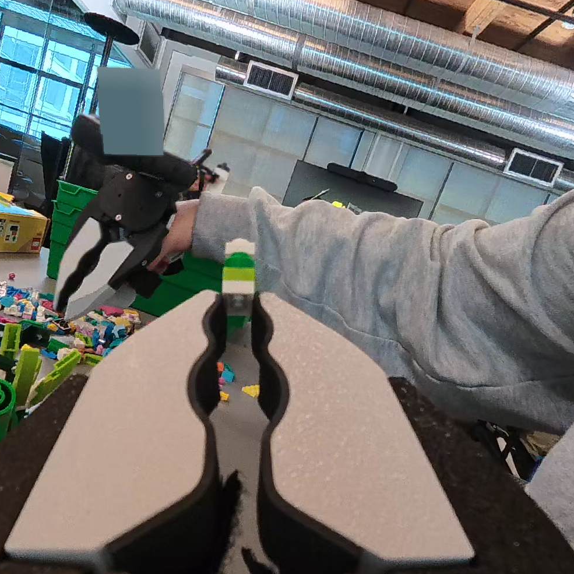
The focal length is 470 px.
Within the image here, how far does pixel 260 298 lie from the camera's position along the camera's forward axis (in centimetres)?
12.2

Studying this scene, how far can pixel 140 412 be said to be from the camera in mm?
81

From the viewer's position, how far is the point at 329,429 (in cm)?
8.2

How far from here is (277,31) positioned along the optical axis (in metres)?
5.304

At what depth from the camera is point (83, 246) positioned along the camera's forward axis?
42.1cm

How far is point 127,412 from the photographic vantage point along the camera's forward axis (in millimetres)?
81
